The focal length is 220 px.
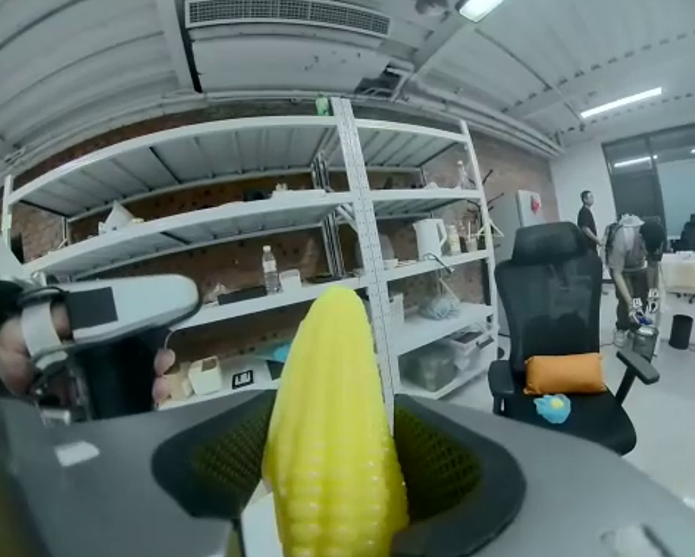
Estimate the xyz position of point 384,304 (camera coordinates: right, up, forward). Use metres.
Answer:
(0.186, -0.133, 1.106)

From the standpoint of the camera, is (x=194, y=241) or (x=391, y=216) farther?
(x=391, y=216)

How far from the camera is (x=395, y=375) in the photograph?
1134 mm

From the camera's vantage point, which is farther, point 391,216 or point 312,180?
point 391,216

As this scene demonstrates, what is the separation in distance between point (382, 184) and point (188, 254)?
5.204 ft

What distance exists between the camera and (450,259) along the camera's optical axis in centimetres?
127.9

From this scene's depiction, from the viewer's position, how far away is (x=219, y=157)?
42.59 inches

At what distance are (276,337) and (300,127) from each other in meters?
1.331

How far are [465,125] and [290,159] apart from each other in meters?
1.263

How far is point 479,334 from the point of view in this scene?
134.7 centimetres

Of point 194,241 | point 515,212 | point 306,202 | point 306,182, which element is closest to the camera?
point 306,202

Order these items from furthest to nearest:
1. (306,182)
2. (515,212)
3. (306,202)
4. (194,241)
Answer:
(515,212) → (306,182) → (194,241) → (306,202)

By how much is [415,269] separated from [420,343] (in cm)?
42.2

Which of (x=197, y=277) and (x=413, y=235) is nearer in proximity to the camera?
(x=197, y=277)

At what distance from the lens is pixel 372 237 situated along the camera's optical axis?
3.541 ft

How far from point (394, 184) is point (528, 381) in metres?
1.681

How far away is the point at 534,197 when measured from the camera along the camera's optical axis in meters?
1.777

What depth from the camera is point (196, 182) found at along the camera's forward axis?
1.246 metres

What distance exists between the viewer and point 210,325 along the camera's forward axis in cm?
135.2

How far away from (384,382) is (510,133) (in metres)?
3.379

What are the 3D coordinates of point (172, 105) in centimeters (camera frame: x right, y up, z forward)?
(-125.3, 129.0, 110.6)

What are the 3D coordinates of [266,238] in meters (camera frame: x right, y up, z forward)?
(-0.566, 0.283, 1.488)

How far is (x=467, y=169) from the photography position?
1.402 m
